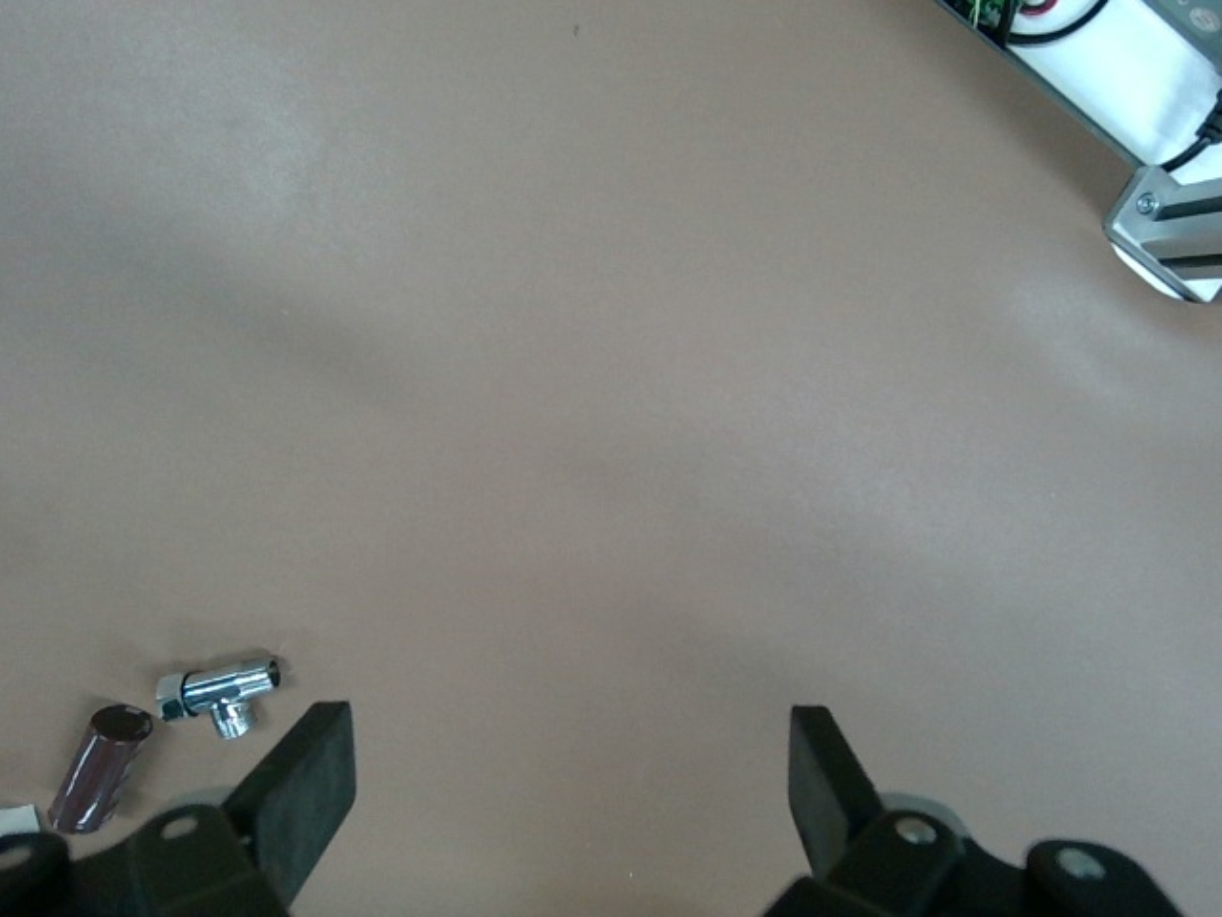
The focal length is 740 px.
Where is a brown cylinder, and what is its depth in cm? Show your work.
Pixel: (100, 765)
Endpoints: (73, 757), (123, 781)
Size in the image = √((123 - 73)² + (781 - 757)²) = 55 px
True size ≈ 2.7 cm
Depth = focal length × true size / size in the image = 740 × 2.7 / 55 = 36.3 cm
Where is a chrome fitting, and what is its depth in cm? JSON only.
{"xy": [220, 690], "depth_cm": 38.9}
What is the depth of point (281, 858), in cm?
12.0
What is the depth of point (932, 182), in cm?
39.6
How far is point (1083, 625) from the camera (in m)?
0.463
